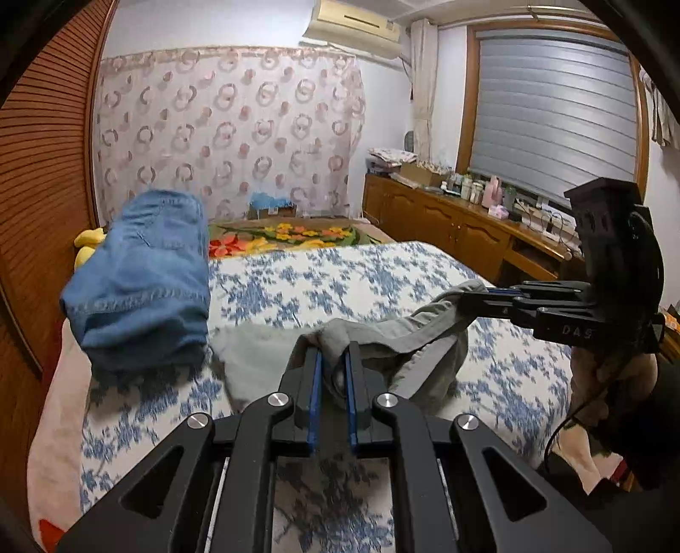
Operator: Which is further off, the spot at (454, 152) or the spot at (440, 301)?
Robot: spot at (454, 152)
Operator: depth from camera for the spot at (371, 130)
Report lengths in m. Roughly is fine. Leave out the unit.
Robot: 2.1
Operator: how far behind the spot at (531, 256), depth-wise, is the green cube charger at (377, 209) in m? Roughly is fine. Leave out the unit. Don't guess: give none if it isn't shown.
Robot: none
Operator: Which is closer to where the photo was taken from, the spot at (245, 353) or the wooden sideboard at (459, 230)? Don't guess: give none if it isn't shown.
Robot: spot at (245, 353)
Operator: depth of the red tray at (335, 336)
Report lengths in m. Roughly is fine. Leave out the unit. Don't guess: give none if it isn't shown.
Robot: none
